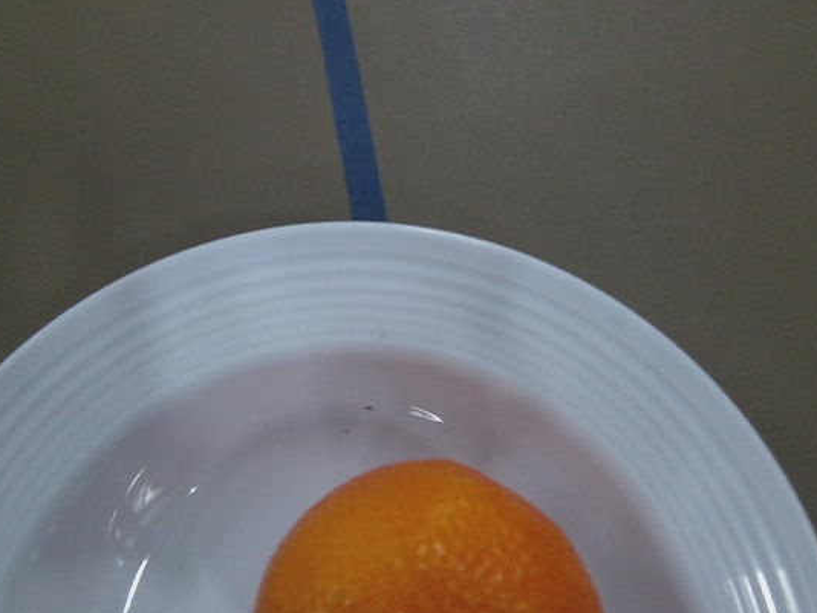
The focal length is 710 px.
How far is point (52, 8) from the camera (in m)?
0.22
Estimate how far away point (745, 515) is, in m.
0.15
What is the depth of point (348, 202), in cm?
20.5
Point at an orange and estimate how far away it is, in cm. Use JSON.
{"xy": [423, 564], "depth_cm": 12.7}
